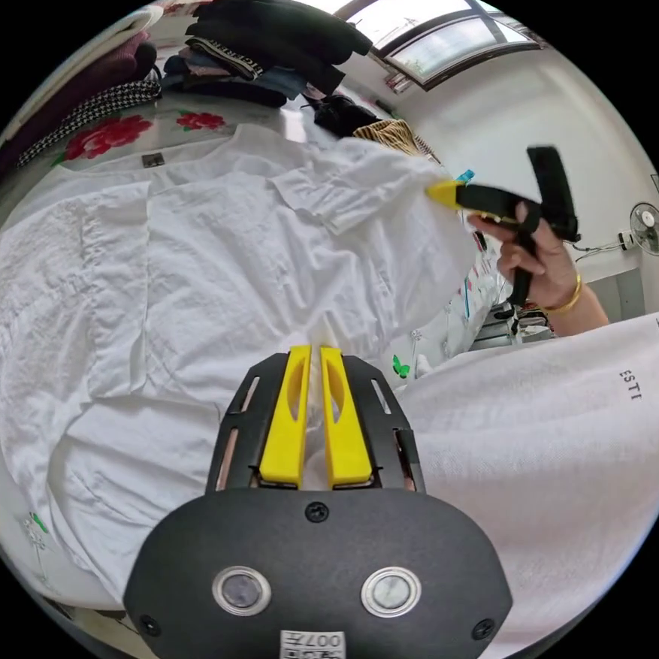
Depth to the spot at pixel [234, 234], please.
185mm
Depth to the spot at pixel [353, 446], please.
66mm
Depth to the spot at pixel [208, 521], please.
35mm
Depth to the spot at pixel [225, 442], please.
63mm
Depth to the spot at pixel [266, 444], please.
65mm
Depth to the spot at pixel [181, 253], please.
150mm
